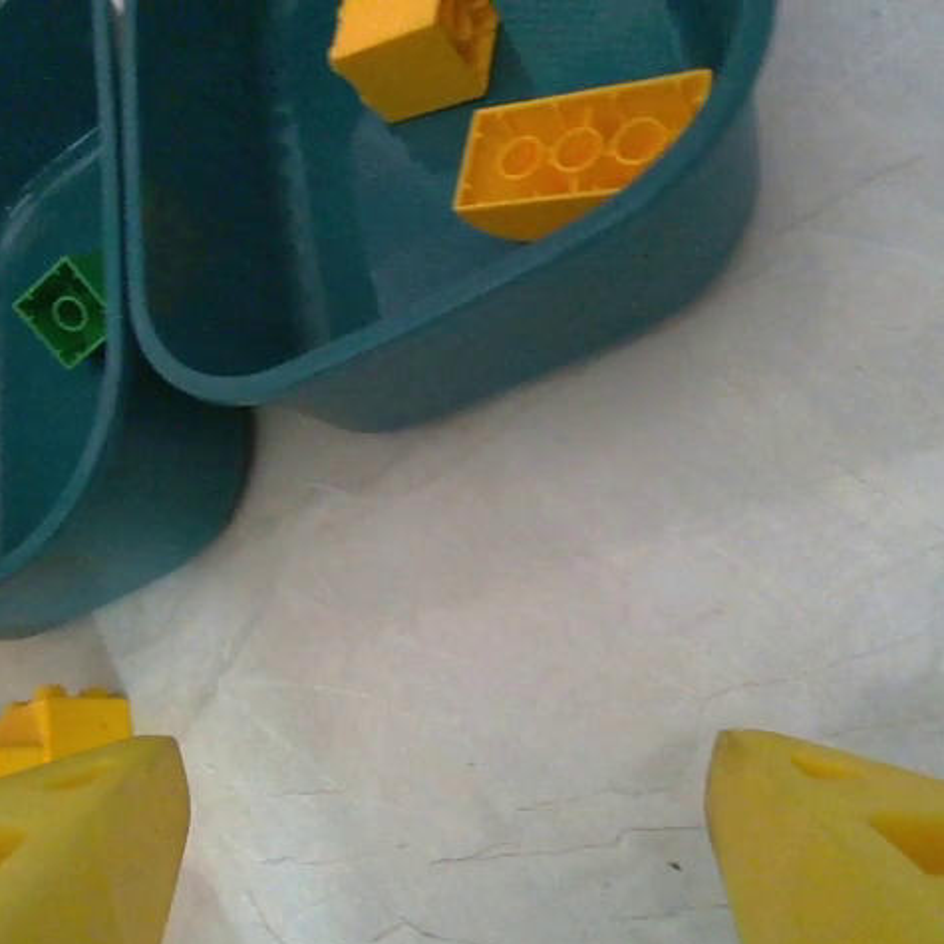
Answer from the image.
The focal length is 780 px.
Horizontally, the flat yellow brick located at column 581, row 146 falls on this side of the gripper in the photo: right
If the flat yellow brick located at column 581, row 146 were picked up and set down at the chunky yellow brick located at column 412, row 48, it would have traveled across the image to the left.
